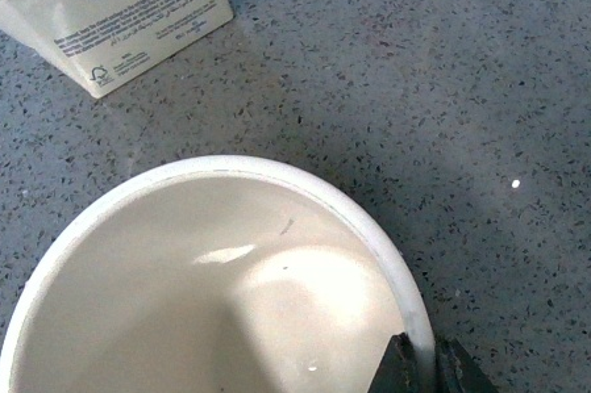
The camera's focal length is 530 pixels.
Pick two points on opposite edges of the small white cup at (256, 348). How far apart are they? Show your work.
Actual size ≈ 8.4 cm
Endpoints: (4, 348), (432, 348)
Size in the image = 432 - 4 = 428 px
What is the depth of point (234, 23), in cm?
24.2
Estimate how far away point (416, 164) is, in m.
0.222
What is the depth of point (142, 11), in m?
0.203
